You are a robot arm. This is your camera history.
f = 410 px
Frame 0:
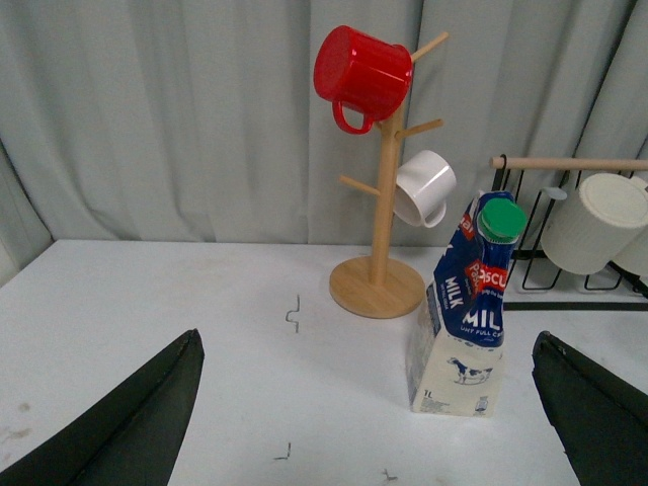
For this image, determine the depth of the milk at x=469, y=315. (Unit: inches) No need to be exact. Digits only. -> 12
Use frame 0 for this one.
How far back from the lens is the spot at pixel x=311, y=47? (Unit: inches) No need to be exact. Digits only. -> 18
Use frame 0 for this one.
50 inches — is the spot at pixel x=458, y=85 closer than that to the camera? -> yes
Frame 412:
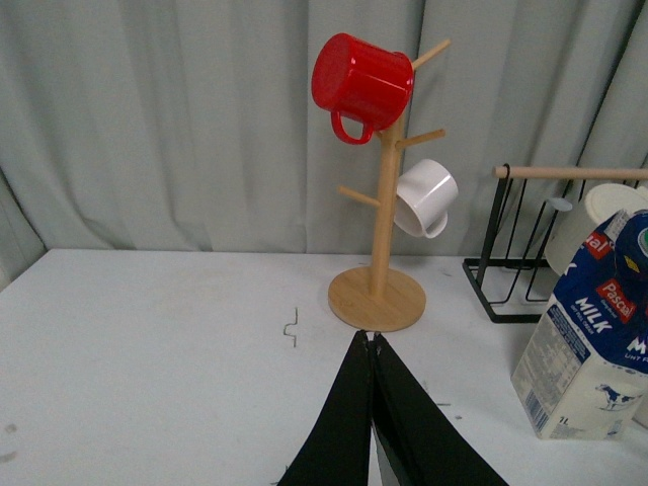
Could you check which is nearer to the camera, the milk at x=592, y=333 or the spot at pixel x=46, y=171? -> milk at x=592, y=333
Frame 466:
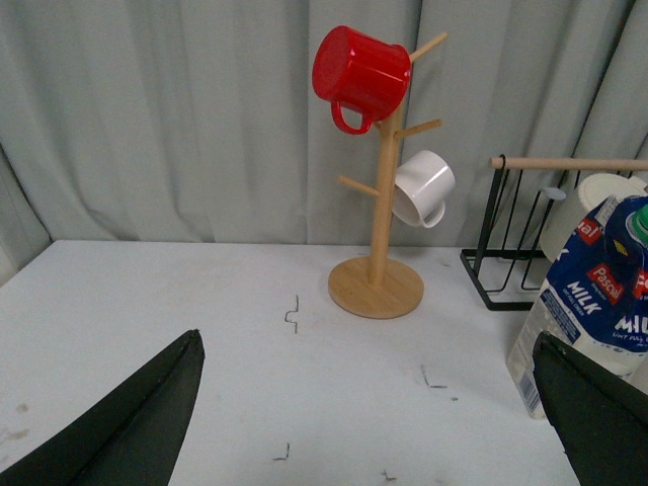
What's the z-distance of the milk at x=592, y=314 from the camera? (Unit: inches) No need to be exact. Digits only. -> 12
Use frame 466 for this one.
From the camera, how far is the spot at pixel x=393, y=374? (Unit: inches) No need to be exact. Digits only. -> 17
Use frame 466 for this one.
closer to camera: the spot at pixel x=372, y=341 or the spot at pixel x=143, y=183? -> spot at pixel x=372, y=341
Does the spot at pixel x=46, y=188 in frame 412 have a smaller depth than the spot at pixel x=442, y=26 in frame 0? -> no
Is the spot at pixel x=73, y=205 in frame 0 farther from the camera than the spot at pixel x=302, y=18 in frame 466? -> yes
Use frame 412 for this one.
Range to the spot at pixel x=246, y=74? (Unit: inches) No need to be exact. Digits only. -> 18
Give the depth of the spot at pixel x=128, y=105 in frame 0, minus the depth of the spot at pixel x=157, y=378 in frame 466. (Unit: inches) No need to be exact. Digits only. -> 16
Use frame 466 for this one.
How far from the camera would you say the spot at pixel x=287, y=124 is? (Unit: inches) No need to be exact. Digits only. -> 20
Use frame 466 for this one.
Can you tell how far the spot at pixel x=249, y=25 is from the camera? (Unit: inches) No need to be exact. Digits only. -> 17
